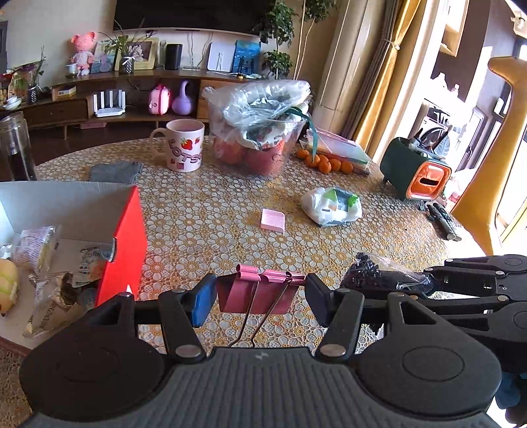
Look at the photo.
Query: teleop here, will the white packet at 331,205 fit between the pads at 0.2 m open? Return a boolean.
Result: True
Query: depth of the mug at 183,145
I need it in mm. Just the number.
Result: 450
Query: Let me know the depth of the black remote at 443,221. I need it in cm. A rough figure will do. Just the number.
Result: 55
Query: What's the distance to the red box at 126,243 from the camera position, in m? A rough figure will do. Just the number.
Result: 0.23
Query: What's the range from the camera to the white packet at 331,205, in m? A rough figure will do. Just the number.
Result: 0.45
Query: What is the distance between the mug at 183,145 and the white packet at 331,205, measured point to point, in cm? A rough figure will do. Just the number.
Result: 31
